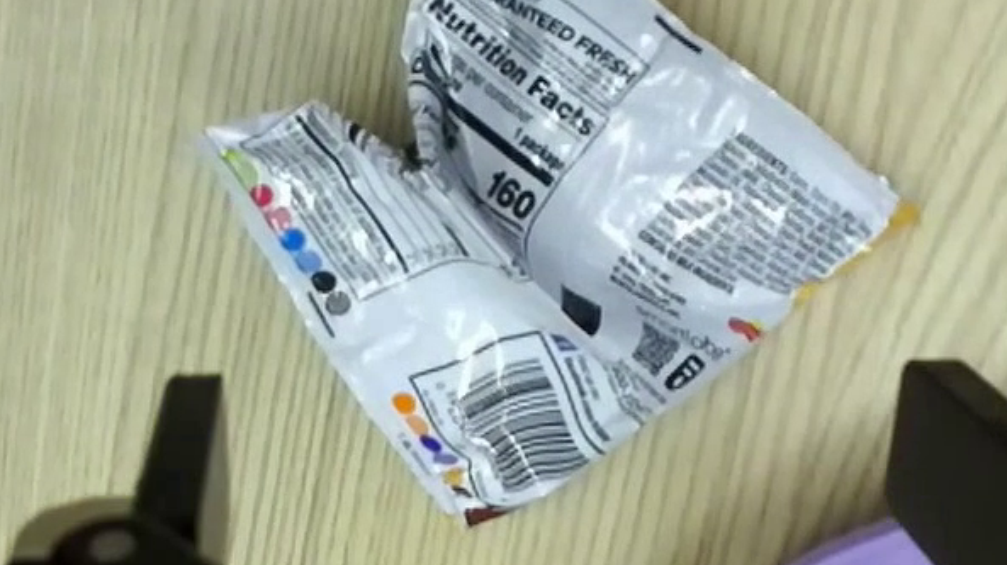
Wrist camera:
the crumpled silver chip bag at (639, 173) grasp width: 0.110 m.
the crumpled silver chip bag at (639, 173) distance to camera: 0.269 m.
